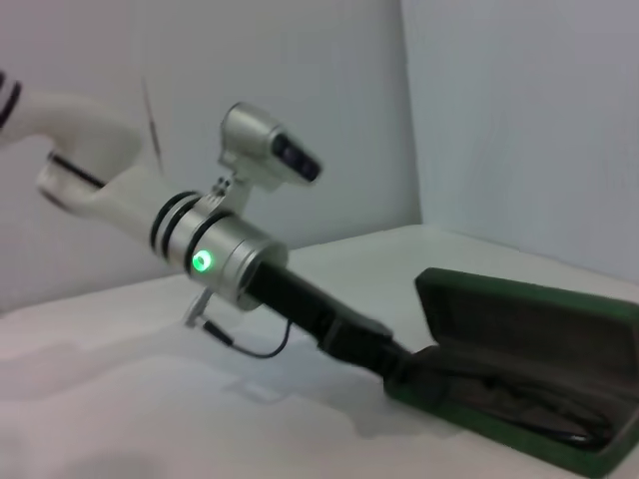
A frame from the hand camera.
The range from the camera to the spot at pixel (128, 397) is 0.452 m.
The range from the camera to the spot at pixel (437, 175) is 0.816 m.
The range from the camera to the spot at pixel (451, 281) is 0.413 m.
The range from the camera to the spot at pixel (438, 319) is 0.438 m.
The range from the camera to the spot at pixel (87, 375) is 0.493 m.
